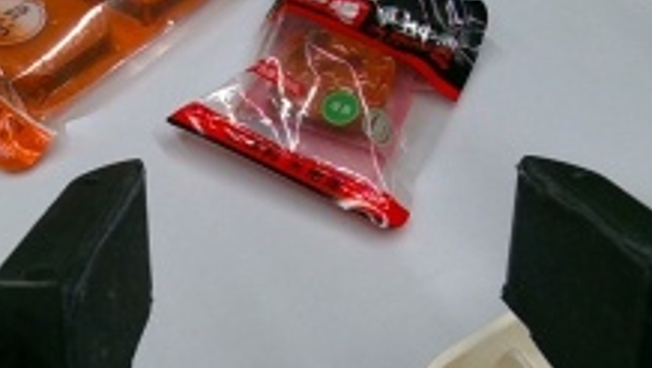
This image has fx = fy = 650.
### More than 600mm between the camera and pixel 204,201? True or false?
False.

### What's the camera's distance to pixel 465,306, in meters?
About 0.256m.

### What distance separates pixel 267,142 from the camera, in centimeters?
The camera is 28.1cm from pixel 267,142.

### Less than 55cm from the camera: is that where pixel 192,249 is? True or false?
True.

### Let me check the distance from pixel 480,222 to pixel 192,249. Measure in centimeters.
Somewhere around 12.1cm.

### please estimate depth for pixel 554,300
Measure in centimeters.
About 9.2cm.

